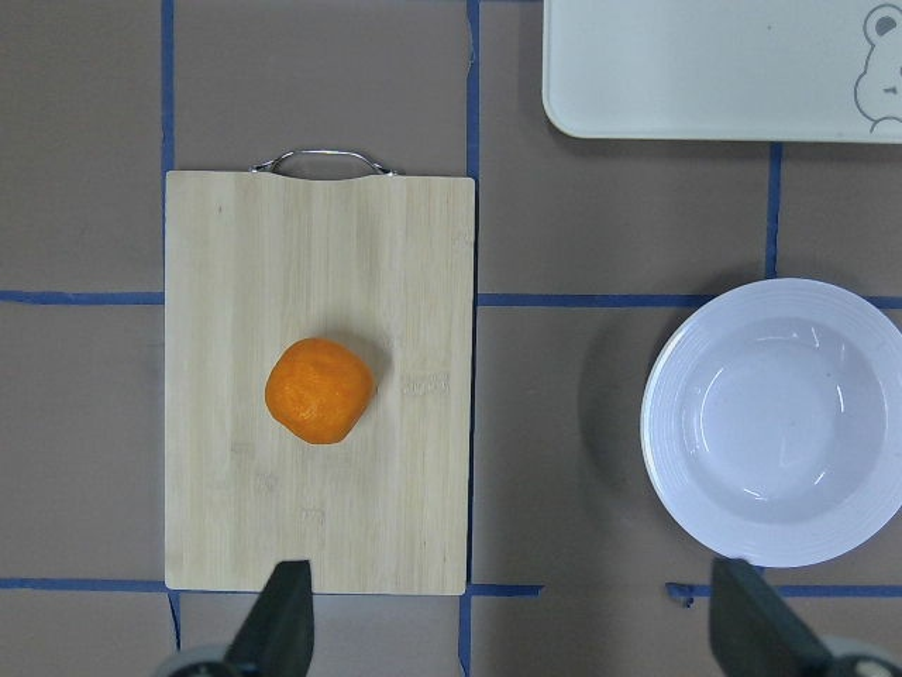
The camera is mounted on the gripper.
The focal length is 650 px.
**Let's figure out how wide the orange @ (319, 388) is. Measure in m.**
0.070 meters wide.

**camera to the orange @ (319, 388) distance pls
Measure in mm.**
446 millimeters.

